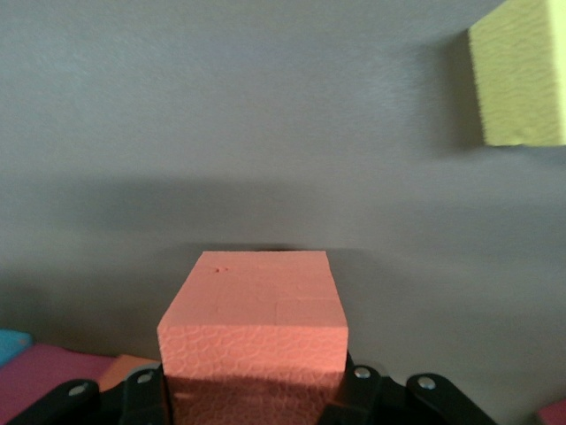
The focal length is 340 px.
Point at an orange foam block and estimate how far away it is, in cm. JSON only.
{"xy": [252, 332], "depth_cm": 10.4}
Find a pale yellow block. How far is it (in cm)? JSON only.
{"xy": [517, 43], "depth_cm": 13.2}
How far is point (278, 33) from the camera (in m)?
0.174
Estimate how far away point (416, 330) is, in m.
0.201
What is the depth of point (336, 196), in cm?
18.9
